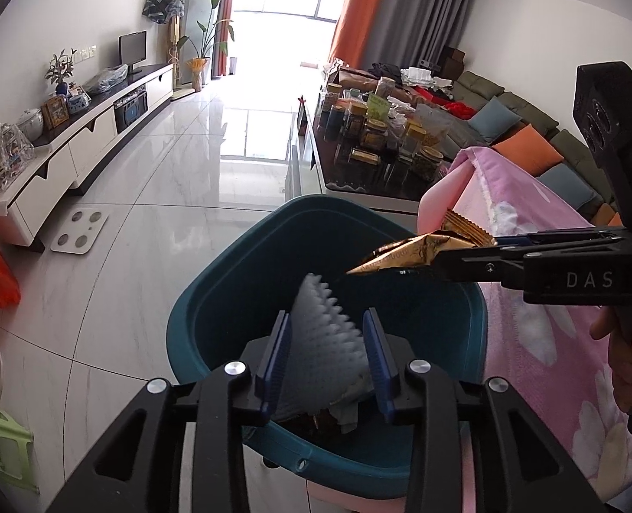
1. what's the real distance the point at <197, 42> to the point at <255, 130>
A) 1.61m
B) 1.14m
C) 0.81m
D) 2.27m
A)
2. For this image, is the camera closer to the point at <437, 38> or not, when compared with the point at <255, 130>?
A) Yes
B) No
B)
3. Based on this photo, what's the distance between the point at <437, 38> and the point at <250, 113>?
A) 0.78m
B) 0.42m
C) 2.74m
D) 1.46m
C)
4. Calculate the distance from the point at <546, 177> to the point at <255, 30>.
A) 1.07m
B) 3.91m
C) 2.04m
B)
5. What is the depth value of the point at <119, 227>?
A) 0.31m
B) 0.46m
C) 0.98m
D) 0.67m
C)
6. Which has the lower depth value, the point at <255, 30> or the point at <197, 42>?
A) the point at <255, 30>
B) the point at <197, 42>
B)
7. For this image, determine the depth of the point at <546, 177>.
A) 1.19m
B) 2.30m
A)
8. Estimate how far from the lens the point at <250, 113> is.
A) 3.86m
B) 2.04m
B)
